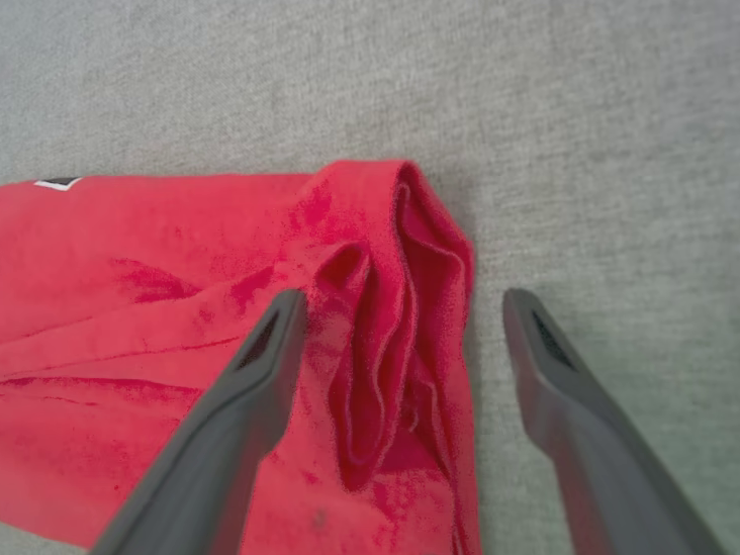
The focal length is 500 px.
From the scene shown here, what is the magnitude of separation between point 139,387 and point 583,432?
0.144 m

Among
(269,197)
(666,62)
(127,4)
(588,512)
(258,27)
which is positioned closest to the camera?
(588,512)

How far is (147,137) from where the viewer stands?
19.0cm

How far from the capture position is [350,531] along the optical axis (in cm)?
12.9

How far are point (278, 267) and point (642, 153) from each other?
0.092 metres

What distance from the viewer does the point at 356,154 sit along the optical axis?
140 millimetres

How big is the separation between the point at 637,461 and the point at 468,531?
0.064 metres

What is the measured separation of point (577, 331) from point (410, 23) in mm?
94

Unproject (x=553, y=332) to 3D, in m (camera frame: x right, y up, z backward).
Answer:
(0.035, -0.010, -0.092)

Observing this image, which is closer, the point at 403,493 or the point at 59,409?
the point at 403,493

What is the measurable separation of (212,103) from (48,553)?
20.5 centimetres

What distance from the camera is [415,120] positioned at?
0.132 m

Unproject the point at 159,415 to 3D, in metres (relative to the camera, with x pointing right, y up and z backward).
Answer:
(-0.067, -0.044, -0.161)

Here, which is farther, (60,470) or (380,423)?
(60,470)

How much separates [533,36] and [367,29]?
49 millimetres

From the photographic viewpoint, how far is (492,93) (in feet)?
0.400

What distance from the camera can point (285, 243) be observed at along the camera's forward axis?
0.136 m

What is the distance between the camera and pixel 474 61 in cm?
12.5

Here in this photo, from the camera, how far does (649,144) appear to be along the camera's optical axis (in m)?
0.103

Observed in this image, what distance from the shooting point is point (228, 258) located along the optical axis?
5.68 inches

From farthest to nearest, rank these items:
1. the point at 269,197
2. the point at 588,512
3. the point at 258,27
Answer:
the point at 258,27 → the point at 269,197 → the point at 588,512

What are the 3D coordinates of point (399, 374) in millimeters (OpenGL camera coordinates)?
(7, -22, -115)

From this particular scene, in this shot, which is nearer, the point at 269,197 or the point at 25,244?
the point at 269,197
